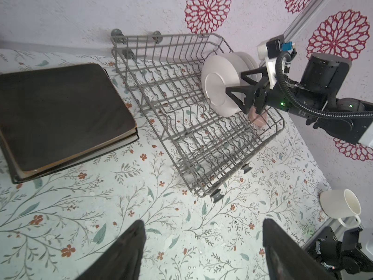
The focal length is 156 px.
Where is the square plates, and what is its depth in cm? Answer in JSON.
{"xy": [58, 114], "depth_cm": 31.5}
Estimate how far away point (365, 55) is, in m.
0.57
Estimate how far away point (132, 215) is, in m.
0.34
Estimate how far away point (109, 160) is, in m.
0.37
